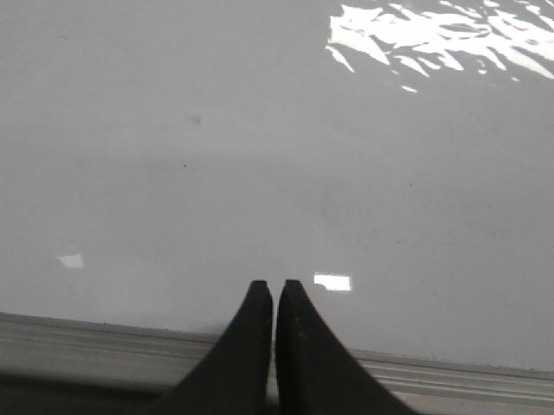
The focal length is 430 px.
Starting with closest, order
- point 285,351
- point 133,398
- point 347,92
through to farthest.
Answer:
point 285,351 < point 133,398 < point 347,92

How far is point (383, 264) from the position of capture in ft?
0.505

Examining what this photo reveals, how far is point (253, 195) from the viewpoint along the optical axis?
0.158 m

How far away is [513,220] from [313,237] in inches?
2.79

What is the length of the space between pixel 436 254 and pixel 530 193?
0.039 m

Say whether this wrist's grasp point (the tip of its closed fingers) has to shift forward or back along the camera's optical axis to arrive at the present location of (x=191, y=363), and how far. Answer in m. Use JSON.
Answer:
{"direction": "forward", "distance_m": 0.026}

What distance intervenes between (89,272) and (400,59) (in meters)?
0.140

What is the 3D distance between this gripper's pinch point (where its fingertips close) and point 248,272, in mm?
41

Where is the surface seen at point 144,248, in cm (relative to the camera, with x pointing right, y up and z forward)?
(-4.9, -2.2, 15.8)

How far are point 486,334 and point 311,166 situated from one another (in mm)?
85

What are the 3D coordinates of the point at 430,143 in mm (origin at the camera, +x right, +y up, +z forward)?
(56, 17, 156)

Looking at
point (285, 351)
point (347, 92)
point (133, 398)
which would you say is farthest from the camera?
point (347, 92)

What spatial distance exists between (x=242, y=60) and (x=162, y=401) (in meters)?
0.128

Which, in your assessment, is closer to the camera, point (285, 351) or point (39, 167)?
point (285, 351)

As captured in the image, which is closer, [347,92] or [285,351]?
[285,351]

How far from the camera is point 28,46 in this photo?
0.166 metres

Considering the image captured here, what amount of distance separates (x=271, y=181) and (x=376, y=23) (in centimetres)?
7.3

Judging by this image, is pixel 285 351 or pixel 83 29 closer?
pixel 285 351

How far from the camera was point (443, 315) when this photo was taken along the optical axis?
15.2 centimetres

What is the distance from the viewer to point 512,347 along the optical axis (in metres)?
0.150

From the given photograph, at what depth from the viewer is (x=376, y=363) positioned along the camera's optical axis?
0.150 meters

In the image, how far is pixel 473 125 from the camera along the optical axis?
156mm

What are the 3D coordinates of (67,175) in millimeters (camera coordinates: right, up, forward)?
(-78, 6, 160)

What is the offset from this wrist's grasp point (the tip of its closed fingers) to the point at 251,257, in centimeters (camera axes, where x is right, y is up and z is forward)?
(-0.9, 0.8, 4.0)

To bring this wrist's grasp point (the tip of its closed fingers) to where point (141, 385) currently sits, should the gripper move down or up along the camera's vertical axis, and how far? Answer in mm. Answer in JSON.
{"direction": "down", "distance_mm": 30}

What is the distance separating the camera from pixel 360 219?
6.13 inches

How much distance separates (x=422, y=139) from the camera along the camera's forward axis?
0.156 metres
